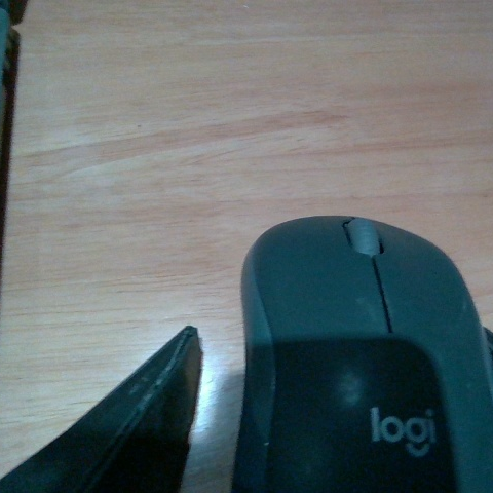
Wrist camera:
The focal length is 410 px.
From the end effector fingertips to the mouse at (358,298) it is 2.0 cm.
